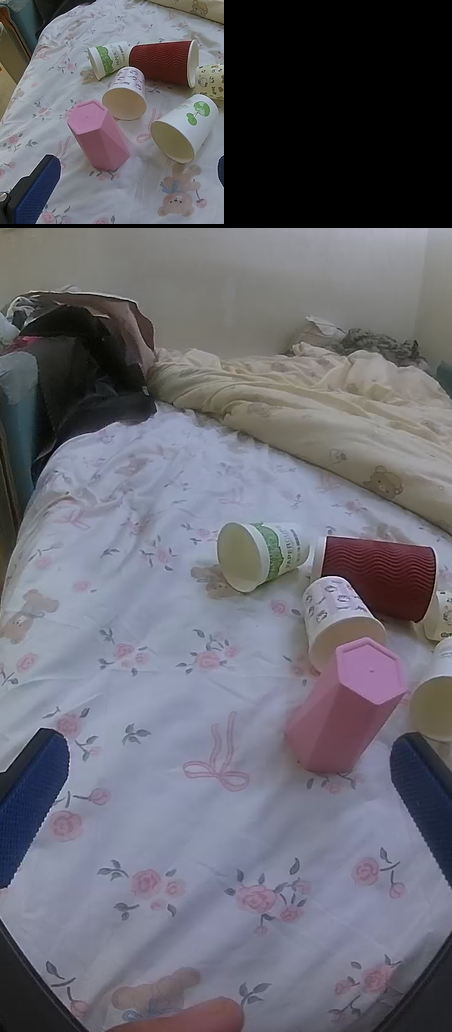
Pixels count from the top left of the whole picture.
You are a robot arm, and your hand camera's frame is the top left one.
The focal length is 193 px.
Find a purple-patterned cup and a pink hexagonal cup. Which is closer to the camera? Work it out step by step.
Purple-patterned cup: at (126, 94), depth ≈ 28.7 cm
Pink hexagonal cup: at (98, 136), depth ≈ 21.3 cm
Depths: 21.3 < 28.7
Answer: pink hexagonal cup
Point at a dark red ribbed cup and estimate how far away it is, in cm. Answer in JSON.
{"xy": [165, 65], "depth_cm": 31.6}
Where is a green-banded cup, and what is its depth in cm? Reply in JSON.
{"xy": [108, 59], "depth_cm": 37.6}
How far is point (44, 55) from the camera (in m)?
0.503
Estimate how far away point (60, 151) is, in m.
0.299
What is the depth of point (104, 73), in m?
0.389
